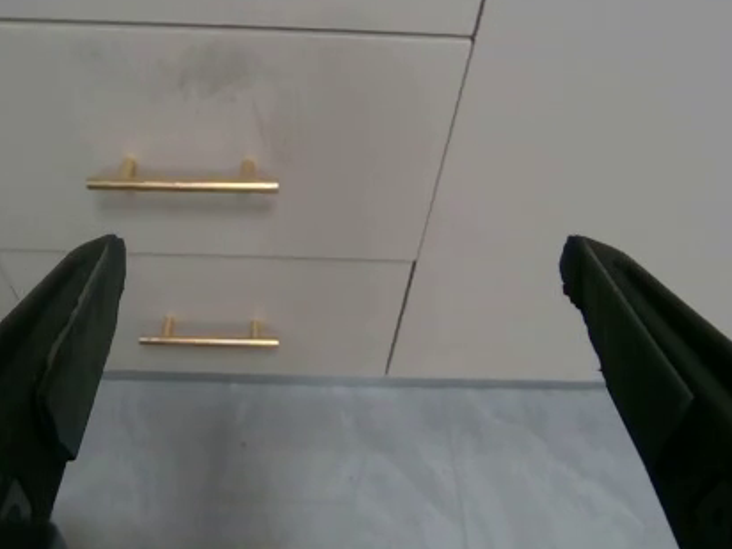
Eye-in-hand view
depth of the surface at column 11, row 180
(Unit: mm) 436 mm
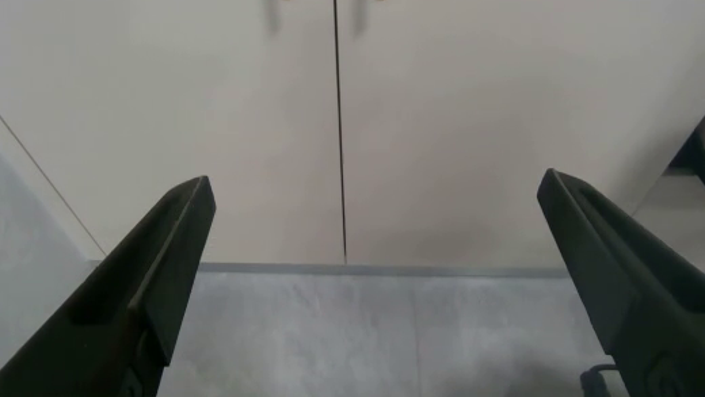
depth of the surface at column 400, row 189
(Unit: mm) 565 mm
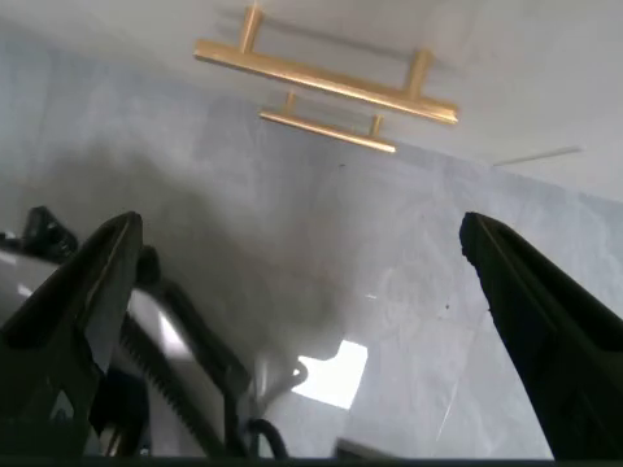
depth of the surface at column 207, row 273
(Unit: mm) 689 mm
